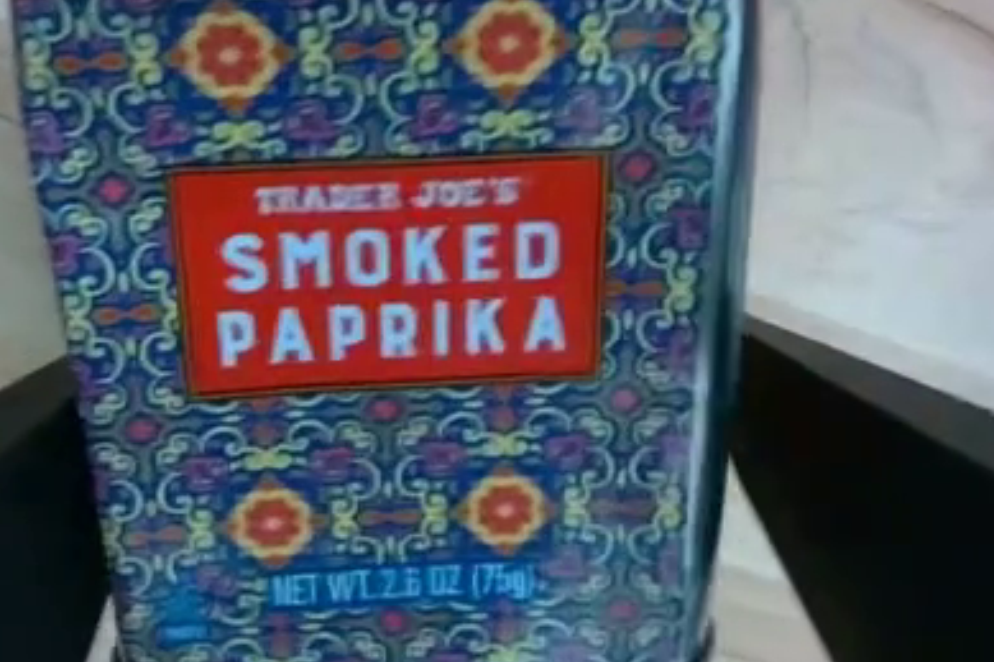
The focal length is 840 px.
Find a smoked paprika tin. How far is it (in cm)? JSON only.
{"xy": [389, 72], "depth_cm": 6.3}
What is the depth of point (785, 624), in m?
0.138
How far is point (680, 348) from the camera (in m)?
0.071
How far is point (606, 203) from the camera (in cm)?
6.6
